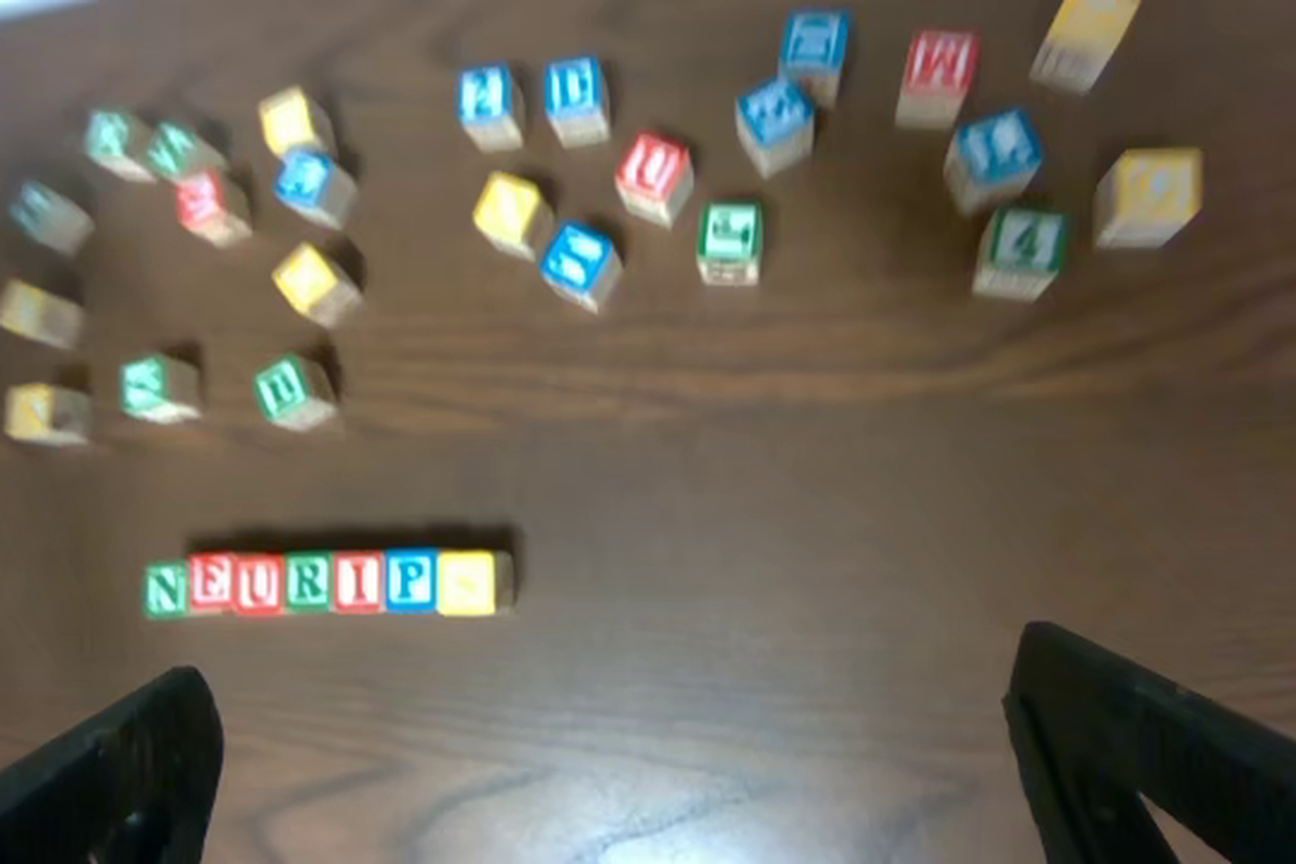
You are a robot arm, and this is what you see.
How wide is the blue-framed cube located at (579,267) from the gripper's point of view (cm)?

3.9

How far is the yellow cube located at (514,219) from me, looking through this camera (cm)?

41.9

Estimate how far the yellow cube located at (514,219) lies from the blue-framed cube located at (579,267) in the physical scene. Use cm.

4.8

